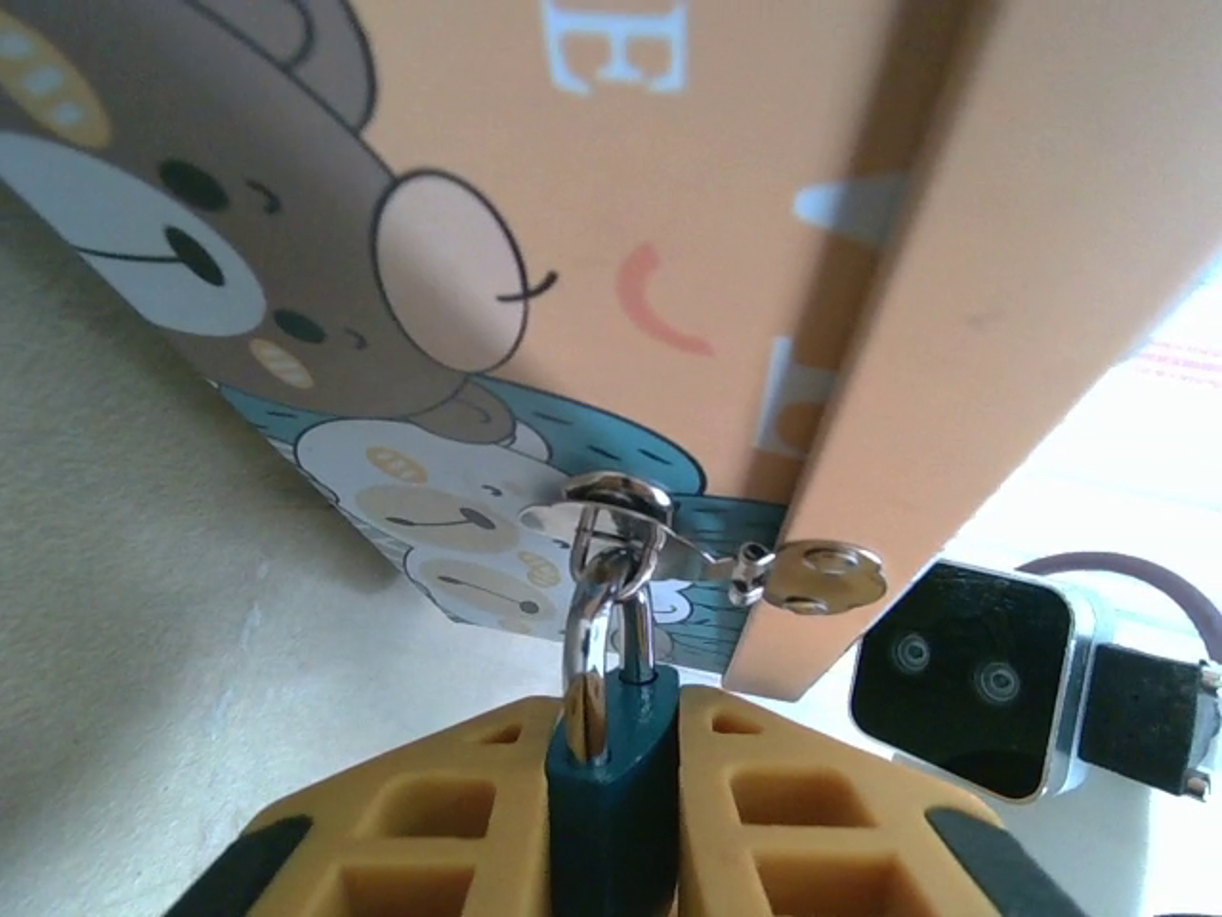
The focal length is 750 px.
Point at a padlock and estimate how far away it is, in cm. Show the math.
Position in the image: (613, 755)
Edge pixels: (556, 731), (676, 731)
Span in pixels = 676 - 556 = 120 px
Real span ≈ 1.3 cm
Distance from the camera = focal length * real span / span in pixels = 750 * 1.3 / 120 = 8.1 cm
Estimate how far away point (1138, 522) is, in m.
0.634
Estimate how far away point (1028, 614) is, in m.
0.142
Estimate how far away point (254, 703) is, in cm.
11.4
